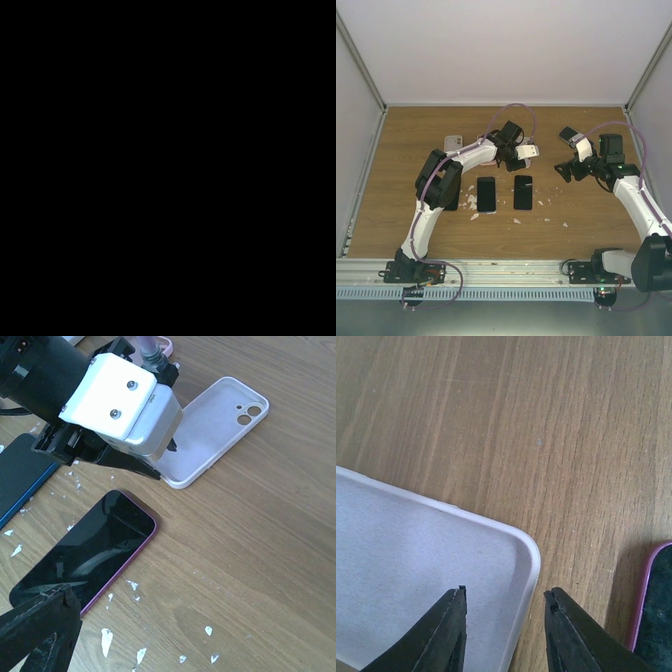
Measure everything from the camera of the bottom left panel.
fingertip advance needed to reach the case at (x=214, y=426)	255 millimetres.
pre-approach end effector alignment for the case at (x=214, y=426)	7 millimetres right and 11 millimetres up.
